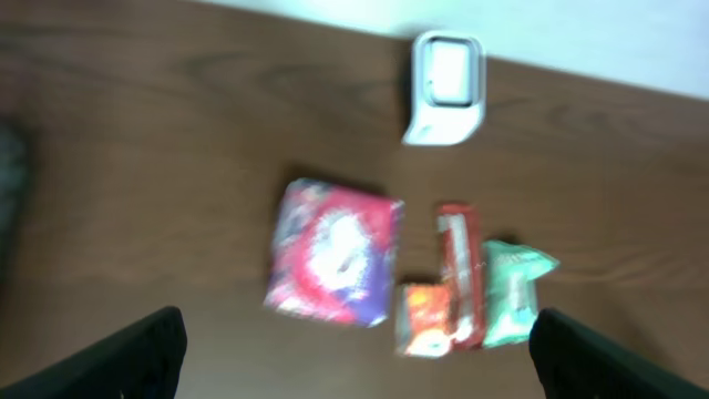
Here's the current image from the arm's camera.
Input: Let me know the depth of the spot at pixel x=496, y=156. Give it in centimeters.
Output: 52 centimeters
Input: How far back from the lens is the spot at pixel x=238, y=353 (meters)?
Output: 0.37 meters
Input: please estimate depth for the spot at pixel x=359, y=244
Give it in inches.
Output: 14 inches
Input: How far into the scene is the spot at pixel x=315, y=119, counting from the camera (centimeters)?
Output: 46 centimeters
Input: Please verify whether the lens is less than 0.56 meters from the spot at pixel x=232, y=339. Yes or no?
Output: Yes
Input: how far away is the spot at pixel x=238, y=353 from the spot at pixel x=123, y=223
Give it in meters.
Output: 0.18 meters
